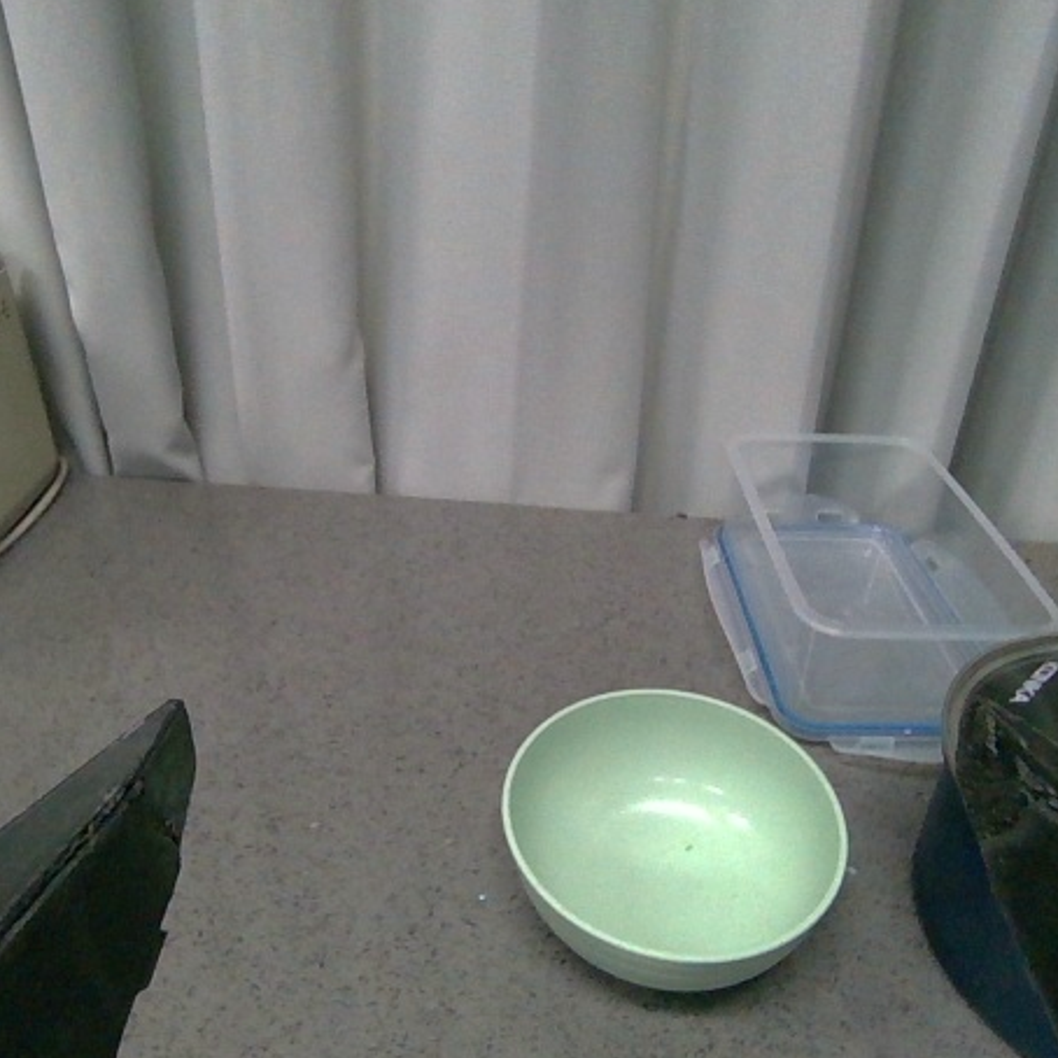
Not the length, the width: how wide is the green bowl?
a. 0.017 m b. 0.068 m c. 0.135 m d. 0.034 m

c

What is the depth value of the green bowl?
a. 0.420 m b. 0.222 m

a

